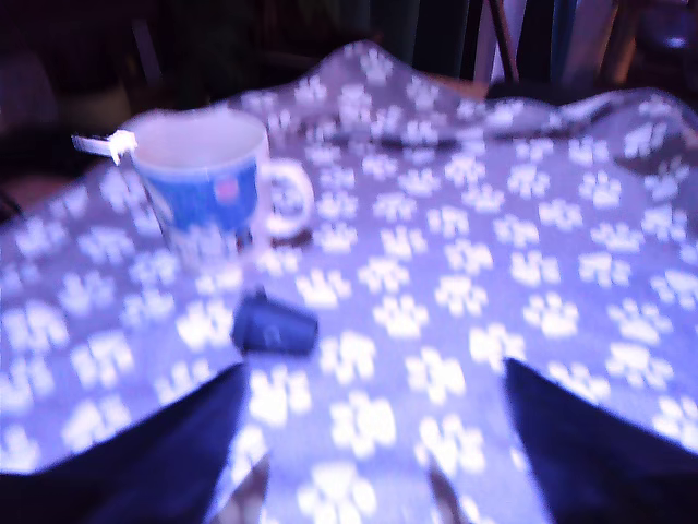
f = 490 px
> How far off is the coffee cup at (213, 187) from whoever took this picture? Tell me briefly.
28.1 cm or so.
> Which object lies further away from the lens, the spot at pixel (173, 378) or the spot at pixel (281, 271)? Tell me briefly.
The farther one is the spot at pixel (281, 271).
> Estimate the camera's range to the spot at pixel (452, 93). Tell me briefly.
47.1 cm or so.
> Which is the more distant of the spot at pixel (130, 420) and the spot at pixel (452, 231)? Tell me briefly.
I'd go with the spot at pixel (452, 231).
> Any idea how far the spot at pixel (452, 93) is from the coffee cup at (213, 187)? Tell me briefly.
My estimate is 28.4 cm.
